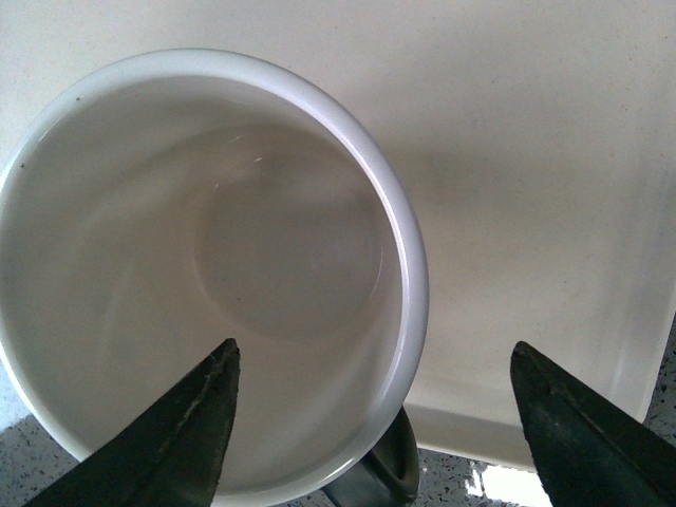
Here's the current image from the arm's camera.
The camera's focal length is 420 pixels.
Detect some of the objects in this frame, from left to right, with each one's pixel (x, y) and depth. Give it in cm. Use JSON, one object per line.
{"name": "white ceramic mug", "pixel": [162, 344], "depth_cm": 13.0}
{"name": "white tray", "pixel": [532, 146], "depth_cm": 15.5}

